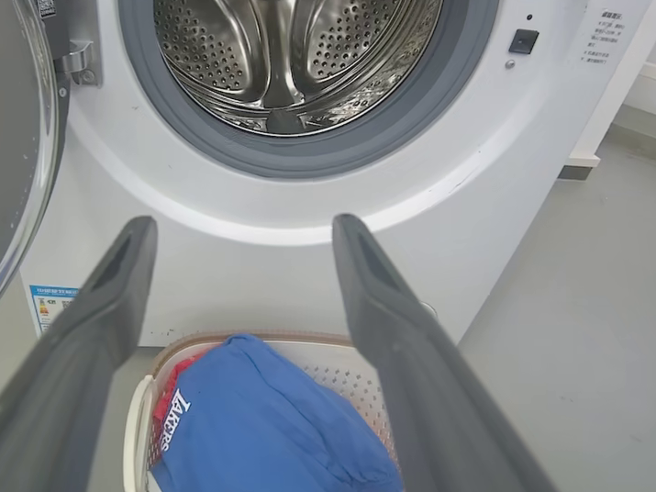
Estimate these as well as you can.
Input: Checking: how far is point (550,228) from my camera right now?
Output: around 44.7 inches
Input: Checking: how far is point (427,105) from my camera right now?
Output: around 18.6 inches
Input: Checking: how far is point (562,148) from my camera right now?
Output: around 20.1 inches
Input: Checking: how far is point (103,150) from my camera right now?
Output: around 16.7 inches
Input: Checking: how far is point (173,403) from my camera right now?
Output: around 18.1 inches
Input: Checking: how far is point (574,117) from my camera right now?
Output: around 19.2 inches
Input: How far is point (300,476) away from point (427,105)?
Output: around 15.4 inches
